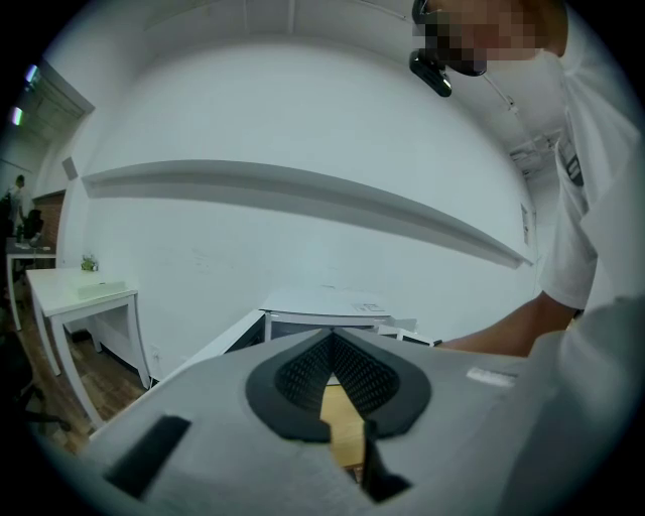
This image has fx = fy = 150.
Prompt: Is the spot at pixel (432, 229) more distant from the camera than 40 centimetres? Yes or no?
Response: Yes.

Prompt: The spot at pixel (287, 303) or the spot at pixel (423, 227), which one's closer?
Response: The spot at pixel (287, 303) is in front.

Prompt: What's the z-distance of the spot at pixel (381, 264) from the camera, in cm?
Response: 83 centimetres or so.

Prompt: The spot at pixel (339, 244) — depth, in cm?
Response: It's roughly 78 centimetres from the lens.

